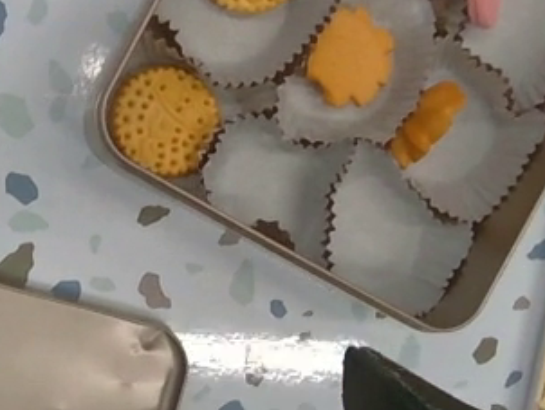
Q: What's the orange cookie at pixel (166, 112)'s width? In cm, please. Digits only.
A: 4.4
Q: Judging from the image, how far is the paper cup at pixel (387, 242) from the orange cookie at pixel (166, 112)? In cm, please. Digits only.
A: 12.8
Q: Guess how far the paper cup at pixel (387, 242) is from the lens. In cm, please. Digits only.
A: 34.5
Q: How far does the orange cookie at pixel (166, 112) lie from the point of view of this shot? In cm, please. Digits only.
A: 30.5
